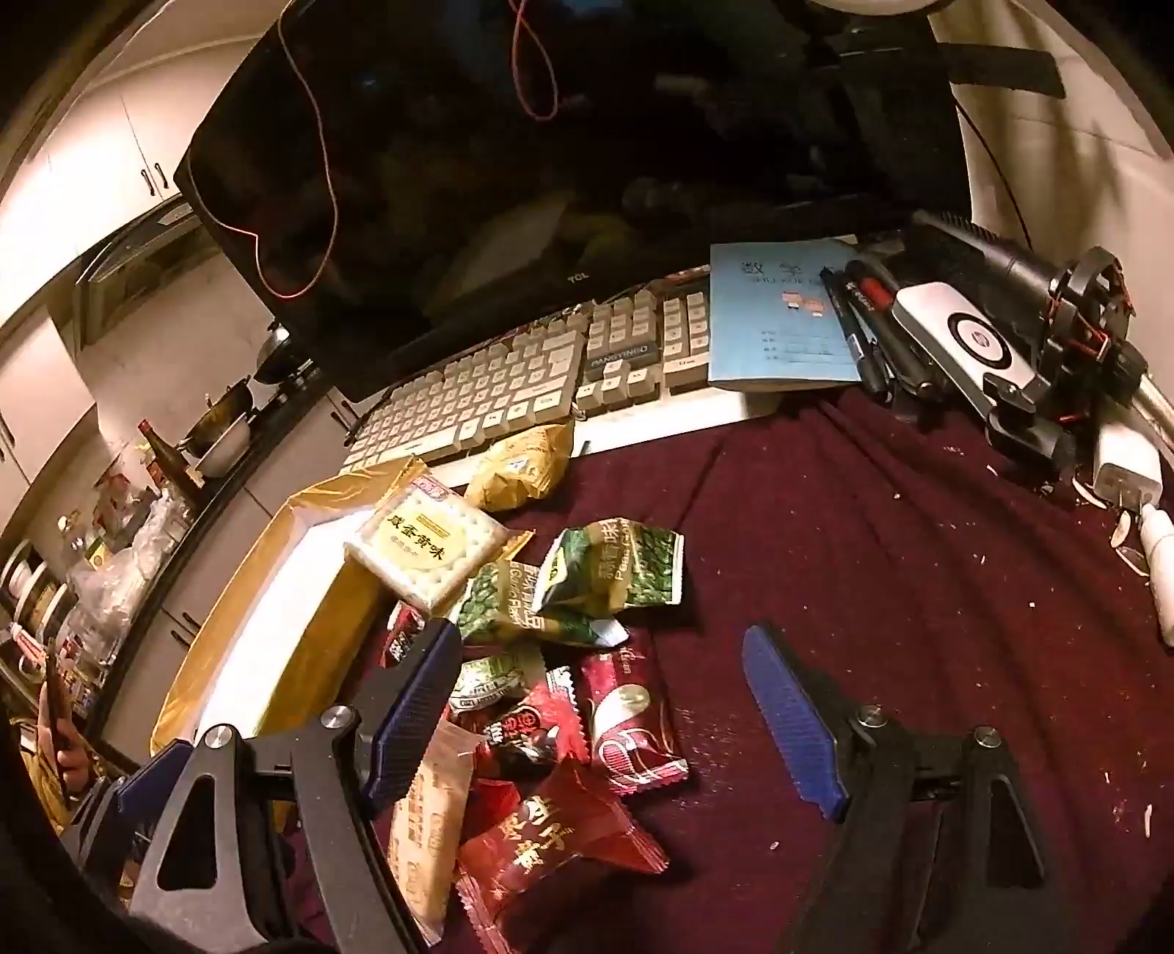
Imagine walking toward the camera from a point far beyond both objects along its line of sight. Which would you reach second, the green packet near <605, 568> or the dark monitor?
A: the dark monitor
B: the green packet
B: the green packet
Suppose you tipped the photo onto its side so its top edge faced right. Which of the dark monitor or the green packet near <605, 568> would sit nearer the left edge?
A: the green packet
B: the dark monitor
A: the green packet
